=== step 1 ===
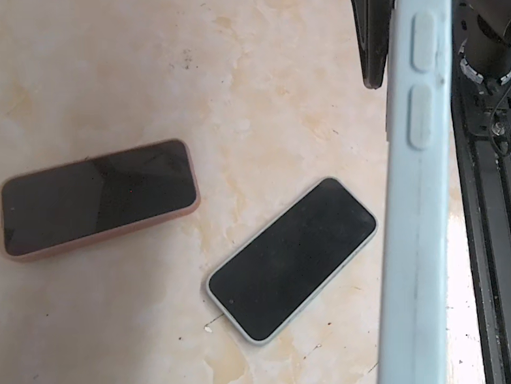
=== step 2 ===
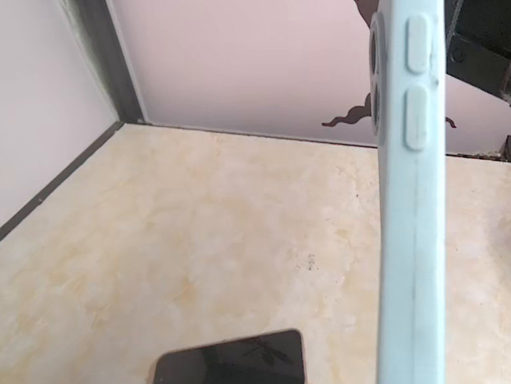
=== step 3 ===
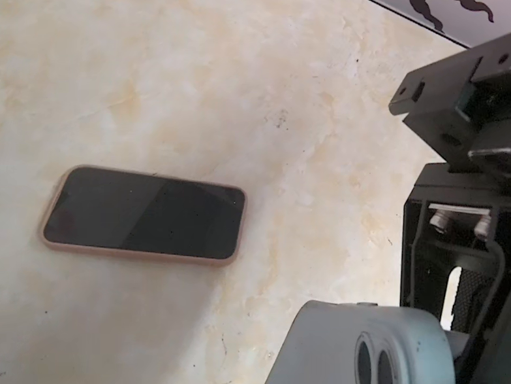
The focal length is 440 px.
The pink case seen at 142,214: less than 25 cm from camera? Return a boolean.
False
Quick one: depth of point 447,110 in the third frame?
Roughly 9.8 cm
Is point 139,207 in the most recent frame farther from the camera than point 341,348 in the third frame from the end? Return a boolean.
True
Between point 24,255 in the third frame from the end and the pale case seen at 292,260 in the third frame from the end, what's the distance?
Roughly 21.0 cm
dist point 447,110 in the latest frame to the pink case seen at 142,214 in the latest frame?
Roughly 36.1 cm
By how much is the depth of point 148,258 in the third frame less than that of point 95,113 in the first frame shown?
8.1 cm
